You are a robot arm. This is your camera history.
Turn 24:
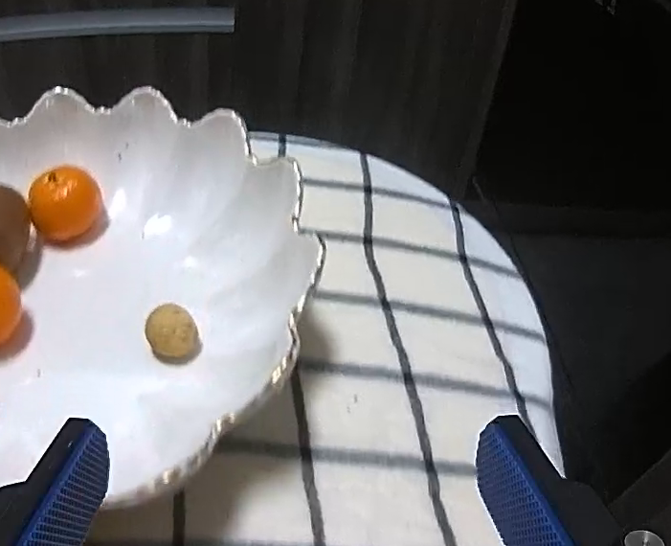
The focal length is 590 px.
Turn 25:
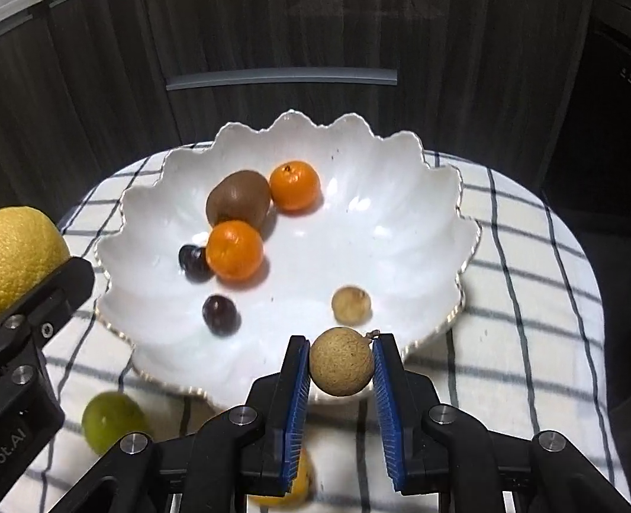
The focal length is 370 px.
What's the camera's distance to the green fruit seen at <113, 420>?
Roughly 18.5cm.
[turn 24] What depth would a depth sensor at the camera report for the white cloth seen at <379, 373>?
Close to 31.3cm.
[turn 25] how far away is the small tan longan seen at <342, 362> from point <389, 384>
approx 2.1cm
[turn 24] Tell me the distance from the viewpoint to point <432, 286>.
36.2cm or so.
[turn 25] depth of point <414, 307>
About 24.5cm from the camera.
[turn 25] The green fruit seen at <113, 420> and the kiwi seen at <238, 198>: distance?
Somewhere around 19.3cm.
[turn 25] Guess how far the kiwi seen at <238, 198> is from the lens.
Estimated at 29.2cm.
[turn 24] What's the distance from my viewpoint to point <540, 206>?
The camera is 75.6cm from point <540, 206>.
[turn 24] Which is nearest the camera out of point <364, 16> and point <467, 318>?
Point <467, 318>.
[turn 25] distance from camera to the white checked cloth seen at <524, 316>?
The white checked cloth seen at <524, 316> sits about 25.4cm away.
